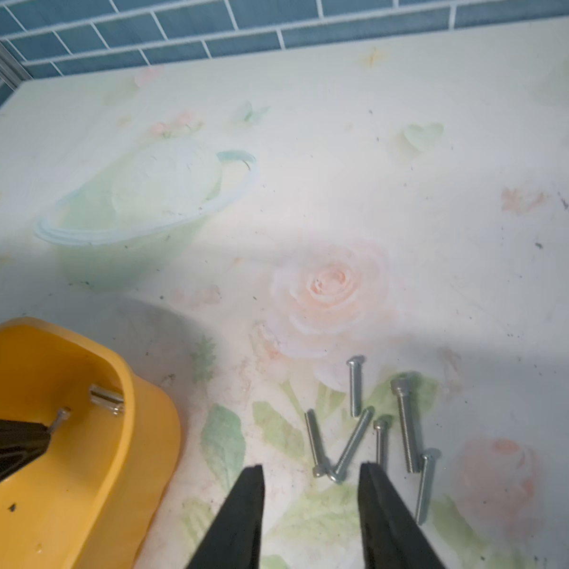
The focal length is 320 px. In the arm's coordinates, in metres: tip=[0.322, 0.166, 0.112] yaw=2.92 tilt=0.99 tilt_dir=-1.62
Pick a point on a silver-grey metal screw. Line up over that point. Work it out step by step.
Silver-grey metal screw: at (337, 475)
Spot straight below the gripper: (351, 482)
Offset right in the image ≈ -0.007 m
Offset up in the image ≈ 0.004 m
Image right, in the arm's axes = (cos(yaw), sin(yaw)) = (cos(2.92), sin(2.92)) = (-0.976, 0.220)
Image up, in the arm's axes = (-sin(yaw), cos(yaw)) = (-0.220, -0.976)
Move = offset right × image right + offset up × image up = -0.007 × (-0.976, 0.220) + 0.004 × (-0.220, -0.976) = (0.006, -0.005) m
Goal = tip + move = (0.322, 0.166) + (0.006, -0.005) = (0.328, 0.161) m
Distance to move = √(0.006² + (-0.005)²) = 0.008 m
Lined up before moving (within 0.02 m)? 0.008 < 0.02, so yes
